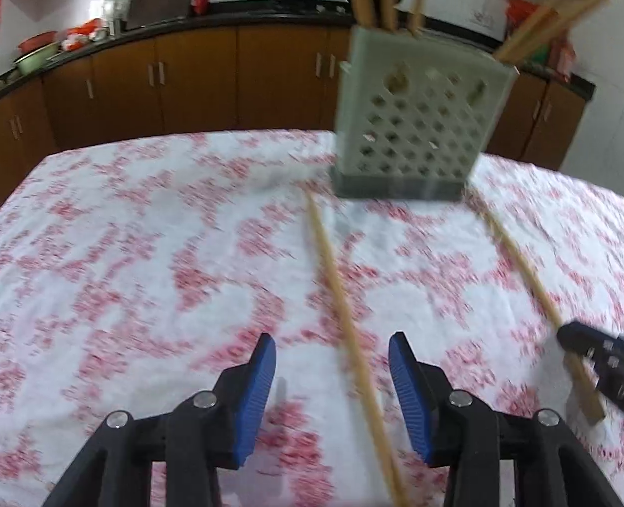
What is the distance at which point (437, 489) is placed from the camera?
0.335ft

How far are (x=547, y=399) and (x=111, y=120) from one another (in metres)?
1.734

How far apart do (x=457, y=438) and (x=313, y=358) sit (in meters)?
0.097

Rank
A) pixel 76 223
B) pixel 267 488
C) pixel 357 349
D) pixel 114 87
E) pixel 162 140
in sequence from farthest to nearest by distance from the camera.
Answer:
pixel 114 87 → pixel 162 140 → pixel 76 223 → pixel 357 349 → pixel 267 488

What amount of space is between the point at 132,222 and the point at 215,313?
0.393 feet

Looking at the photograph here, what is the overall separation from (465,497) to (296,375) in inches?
4.38

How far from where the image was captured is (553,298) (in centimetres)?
18.8

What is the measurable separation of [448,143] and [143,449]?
10.47 inches

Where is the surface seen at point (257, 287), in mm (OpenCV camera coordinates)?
(-33, 20, 183)

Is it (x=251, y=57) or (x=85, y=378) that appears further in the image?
(x=251, y=57)

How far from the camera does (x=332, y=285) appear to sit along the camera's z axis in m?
0.187

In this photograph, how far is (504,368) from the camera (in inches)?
5.81

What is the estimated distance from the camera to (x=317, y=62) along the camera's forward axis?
3.660 ft

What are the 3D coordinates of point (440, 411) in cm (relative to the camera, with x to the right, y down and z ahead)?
(3.5, 4.4, 7.2)

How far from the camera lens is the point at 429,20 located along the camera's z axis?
1338mm

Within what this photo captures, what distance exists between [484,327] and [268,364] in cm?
13.9

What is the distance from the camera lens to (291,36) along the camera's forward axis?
102.7 cm

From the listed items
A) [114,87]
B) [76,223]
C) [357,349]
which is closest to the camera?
[357,349]

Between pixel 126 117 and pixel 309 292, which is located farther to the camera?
pixel 126 117

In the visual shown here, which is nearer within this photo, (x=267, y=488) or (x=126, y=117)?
(x=267, y=488)

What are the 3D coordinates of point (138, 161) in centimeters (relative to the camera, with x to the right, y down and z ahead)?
(-19.3, -10.3, 29.1)

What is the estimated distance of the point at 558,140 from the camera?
128.6cm

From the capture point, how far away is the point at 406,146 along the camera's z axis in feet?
0.733
